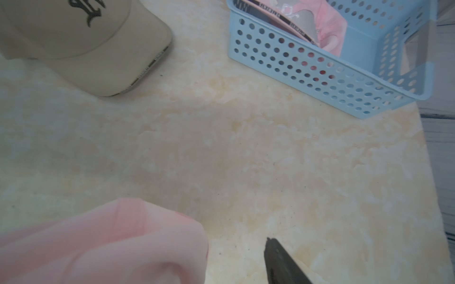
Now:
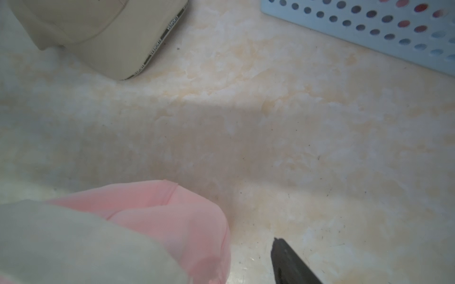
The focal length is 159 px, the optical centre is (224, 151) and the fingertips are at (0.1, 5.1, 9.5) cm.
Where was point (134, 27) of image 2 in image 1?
[123, 54]
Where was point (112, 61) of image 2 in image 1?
[97, 79]
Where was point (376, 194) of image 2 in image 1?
[312, 187]
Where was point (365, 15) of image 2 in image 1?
[295, 71]
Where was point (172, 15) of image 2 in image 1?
[159, 49]
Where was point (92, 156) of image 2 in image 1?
[67, 167]
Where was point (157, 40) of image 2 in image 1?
[145, 67]
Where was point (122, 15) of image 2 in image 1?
[112, 43]
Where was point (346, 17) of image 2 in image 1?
[284, 70]
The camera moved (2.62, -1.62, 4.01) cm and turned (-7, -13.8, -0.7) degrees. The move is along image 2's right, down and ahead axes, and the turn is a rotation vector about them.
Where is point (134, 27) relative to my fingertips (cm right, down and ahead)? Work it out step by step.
Match in image 1: (123, 54)
Lens distortion: small
Corrected for the turn = (123, 54) rotated by (7, 13.8, 0.7) degrees = (166, 38)
Disparity in x = 166 - 134 = 32 px
Pixels from centre = 166 - 224 = -58 px
Depth = (focal length × move right - pixels from centre × move ahead) / disparity = (159 × 2.62 - (-58) × 4.01) / 32 = (416.58 - (-232.58)) / 32 = 649.16 / 32 = 20.3 cm
Right of the camera ≈ -11.4 cm
Down from the camera ≈ -14.7 cm
From the fingertips = (right, down, depth) - fingertips = (-11.4, -14.7, 20.3) - (0.1, 5.1, 9.5) = (-11.5, -19.8, 10.8) cm
Between the fingers? no
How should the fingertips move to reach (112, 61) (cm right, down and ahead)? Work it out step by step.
Match in image 1: (97, 79)
Lens distortion: small
Corrected for the turn = (97, 79) rotated by (7, 13.8, 0.7) degrees = (146, 66)
Disparity in x = 146 - 112 = 34 px
Pixels from centre = 146 - 224 = -78 px
Depth = (focal length × move right - pixels from centre × move ahead) / disparity = (159 × 2.62 - (-78) × 4.01) / 34 = (416.58 - (-312.78)) / 34 = 729.36 / 34 = 21.5 cm
Right of the camera ≈ -15.1 cm
Down from the camera ≈ -11.4 cm
From the fingertips = (right, down, depth) - fingertips = (-15.1, -11.4, 21.5) - (0.1, 5.1, 9.5) = (-15.2, -16.5, 12.0) cm
Between the fingers? no
